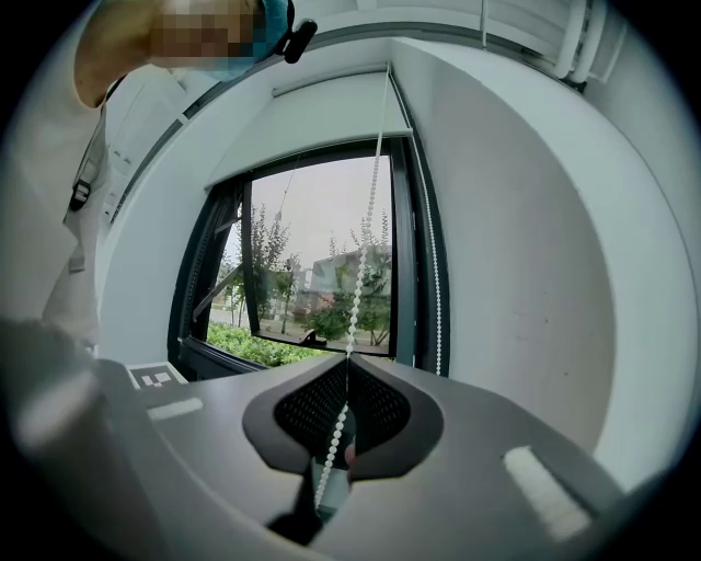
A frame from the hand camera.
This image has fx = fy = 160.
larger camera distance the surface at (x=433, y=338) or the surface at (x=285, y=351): surface at (x=285, y=351)
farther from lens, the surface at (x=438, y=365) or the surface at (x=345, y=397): surface at (x=438, y=365)
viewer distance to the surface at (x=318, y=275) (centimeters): 61.9
